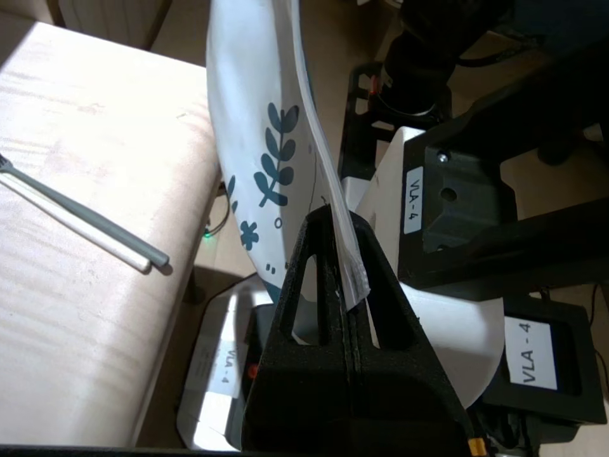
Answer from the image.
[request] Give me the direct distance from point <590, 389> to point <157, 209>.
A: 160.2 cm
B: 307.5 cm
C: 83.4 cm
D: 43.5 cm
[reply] D
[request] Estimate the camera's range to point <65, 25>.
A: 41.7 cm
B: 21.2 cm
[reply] A
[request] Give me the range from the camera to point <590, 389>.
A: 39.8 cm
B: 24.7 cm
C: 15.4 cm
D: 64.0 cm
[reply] A
